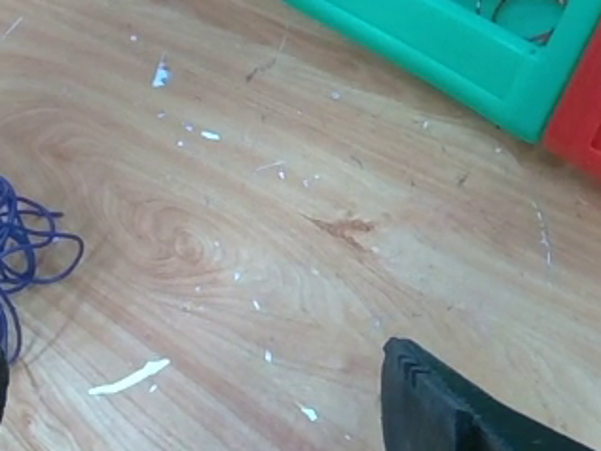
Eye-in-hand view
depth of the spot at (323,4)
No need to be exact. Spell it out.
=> thirty-one centimetres
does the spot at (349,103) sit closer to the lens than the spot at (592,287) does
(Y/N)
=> N
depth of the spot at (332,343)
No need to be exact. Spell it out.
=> twenty-nine centimetres
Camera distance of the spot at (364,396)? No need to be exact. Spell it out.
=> twenty-eight centimetres
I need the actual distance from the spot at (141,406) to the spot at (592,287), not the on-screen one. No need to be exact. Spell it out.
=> seventeen centimetres
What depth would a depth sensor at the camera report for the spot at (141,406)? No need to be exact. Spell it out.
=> thirty centimetres
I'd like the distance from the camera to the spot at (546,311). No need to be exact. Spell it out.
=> twenty-eight centimetres
